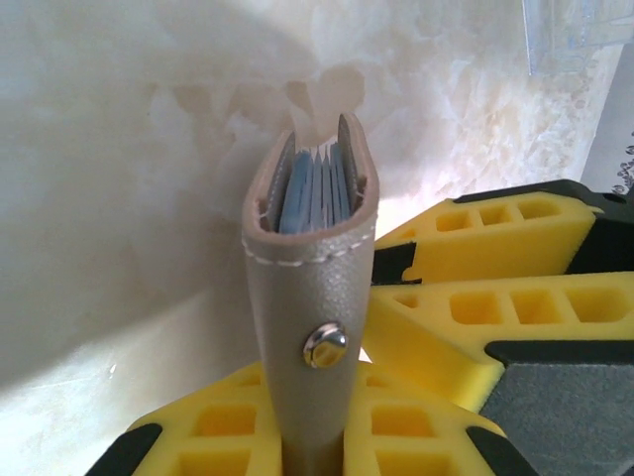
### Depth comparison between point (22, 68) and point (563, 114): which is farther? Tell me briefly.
Point (563, 114) is more distant.

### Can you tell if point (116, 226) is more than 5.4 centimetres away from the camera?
yes

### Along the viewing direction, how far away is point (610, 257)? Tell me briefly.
Close to 10.6 centimetres.

